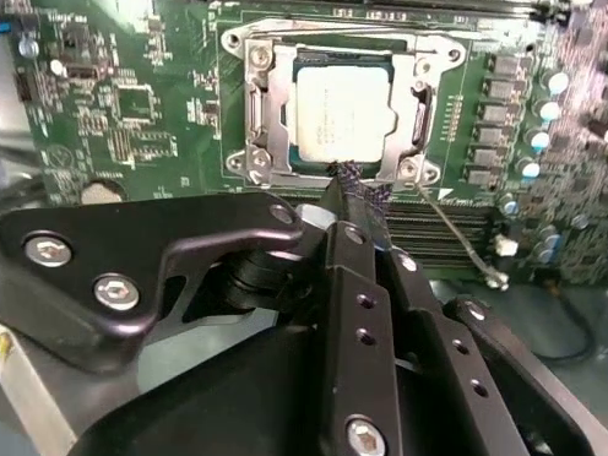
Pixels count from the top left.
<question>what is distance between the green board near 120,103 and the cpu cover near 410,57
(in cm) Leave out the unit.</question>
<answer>12.9</answer>
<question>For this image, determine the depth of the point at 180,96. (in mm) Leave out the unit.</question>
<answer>219</answer>
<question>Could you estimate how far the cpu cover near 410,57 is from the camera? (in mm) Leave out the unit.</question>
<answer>200</answer>
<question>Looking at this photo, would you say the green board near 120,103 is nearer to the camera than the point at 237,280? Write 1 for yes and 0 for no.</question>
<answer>0</answer>
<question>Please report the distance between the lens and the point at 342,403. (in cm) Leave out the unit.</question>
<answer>6.5</answer>
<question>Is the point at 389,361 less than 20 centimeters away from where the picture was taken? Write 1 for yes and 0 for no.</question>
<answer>1</answer>
